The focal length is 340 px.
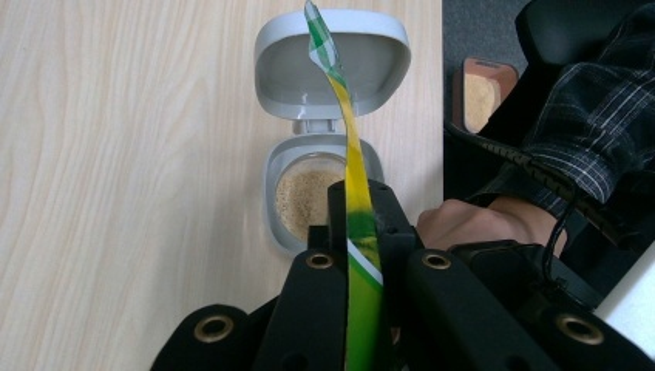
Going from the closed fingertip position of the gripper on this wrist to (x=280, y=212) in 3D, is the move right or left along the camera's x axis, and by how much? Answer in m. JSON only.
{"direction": "left", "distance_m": 0.039}

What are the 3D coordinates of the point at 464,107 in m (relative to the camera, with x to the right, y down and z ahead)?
(0.414, -0.238, 1.017)

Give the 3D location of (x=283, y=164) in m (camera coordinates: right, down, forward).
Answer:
(-0.028, -0.013, 0.212)

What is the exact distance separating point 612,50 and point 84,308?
0.49 metres

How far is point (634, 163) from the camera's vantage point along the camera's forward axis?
0.26 m

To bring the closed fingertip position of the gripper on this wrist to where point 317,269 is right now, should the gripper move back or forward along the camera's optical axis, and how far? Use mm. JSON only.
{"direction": "back", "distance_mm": 42}

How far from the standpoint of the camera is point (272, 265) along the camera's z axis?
0.28 metres

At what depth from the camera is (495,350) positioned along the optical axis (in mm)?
49

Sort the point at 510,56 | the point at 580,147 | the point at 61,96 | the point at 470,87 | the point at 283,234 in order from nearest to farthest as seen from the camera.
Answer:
the point at 283,234 → the point at 580,147 → the point at 61,96 → the point at 470,87 → the point at 510,56

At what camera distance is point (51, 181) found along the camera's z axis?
0.27m

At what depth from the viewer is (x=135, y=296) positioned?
264mm

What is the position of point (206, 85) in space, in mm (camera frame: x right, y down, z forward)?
(-112, -92, 309)

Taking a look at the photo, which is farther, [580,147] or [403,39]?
[580,147]

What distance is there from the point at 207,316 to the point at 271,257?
22.9 cm

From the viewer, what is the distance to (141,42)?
1.012 ft

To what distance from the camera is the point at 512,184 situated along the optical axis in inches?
10.81

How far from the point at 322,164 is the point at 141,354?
0.20m

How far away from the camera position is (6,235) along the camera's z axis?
26.1 cm

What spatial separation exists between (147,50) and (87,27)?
57 mm

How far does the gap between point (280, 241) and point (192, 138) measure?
0.16 m

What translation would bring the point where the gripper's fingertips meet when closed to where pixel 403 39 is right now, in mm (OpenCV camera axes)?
(22, -69, 27)

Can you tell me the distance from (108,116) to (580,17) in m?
0.47

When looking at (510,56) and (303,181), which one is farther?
(510,56)

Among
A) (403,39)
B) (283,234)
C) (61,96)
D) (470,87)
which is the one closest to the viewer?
(403,39)

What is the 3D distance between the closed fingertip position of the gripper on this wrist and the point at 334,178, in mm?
106

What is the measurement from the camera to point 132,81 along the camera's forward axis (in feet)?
0.98

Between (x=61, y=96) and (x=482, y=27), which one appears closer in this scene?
(x=61, y=96)
